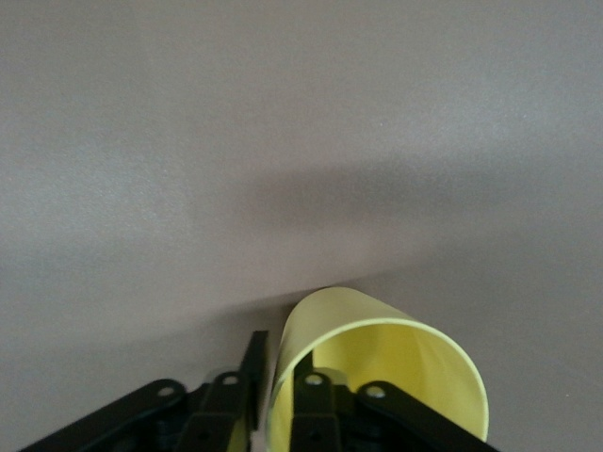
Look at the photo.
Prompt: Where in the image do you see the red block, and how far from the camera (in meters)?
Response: I can't spot any red block.

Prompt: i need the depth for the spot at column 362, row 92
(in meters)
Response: 0.190 metres.

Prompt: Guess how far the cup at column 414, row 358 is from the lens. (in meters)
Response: 0.170 metres.

